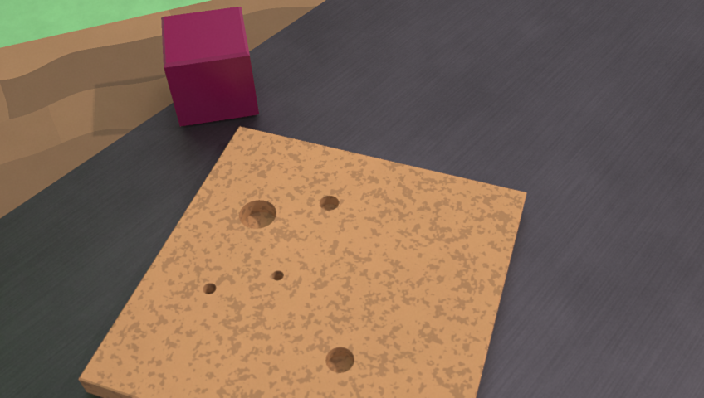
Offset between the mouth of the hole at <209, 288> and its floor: 0.2 in
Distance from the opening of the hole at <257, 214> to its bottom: 0.3 in
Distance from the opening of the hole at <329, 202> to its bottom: 0.2 in
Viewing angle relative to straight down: 41°
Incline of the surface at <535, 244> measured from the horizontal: 0°
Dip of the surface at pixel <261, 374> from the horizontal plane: 0°
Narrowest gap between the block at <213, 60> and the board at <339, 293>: 0.5 in
